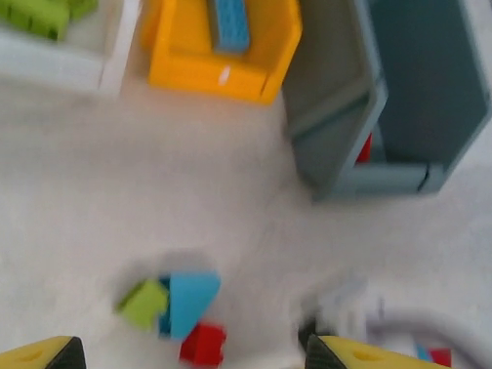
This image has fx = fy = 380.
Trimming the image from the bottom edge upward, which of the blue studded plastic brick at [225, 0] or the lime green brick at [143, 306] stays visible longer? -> the blue studded plastic brick
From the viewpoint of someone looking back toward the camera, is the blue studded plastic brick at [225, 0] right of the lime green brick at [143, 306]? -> no
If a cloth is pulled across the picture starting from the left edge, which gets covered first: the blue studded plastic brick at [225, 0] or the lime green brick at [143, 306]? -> the lime green brick
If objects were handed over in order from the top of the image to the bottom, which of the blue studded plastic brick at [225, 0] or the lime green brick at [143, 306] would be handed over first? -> the blue studded plastic brick
